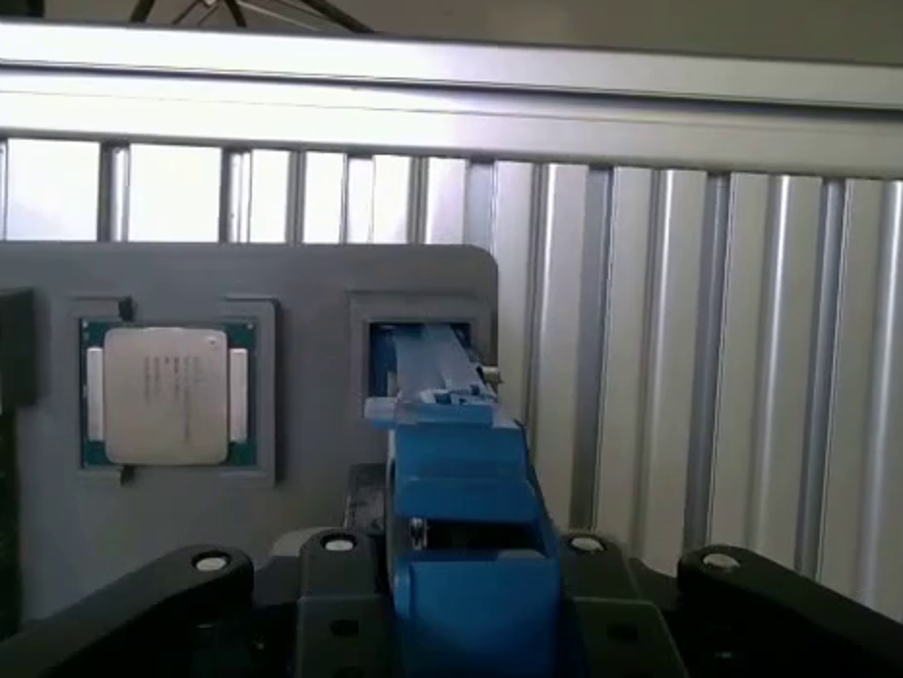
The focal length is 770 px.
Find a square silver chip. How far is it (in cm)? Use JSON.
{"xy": [165, 374], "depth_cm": 23.5}
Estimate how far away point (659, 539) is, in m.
0.26
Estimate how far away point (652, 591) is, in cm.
11.0
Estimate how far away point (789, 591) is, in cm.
9.9
